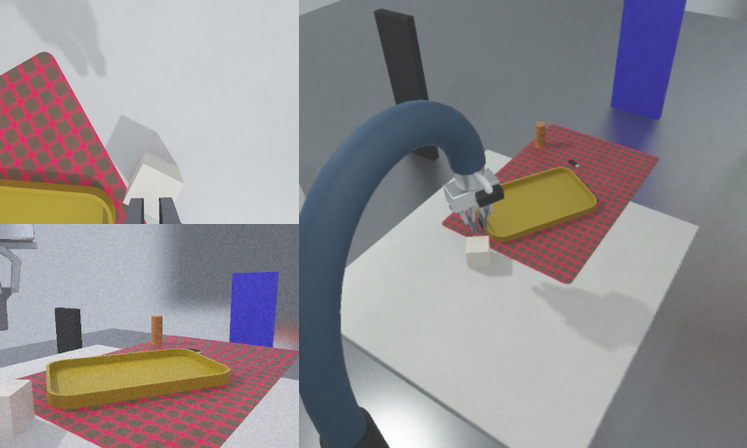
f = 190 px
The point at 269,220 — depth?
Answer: 10.8 in.
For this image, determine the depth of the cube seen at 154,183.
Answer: 8.8 in.
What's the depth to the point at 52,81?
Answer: 10.6 in.
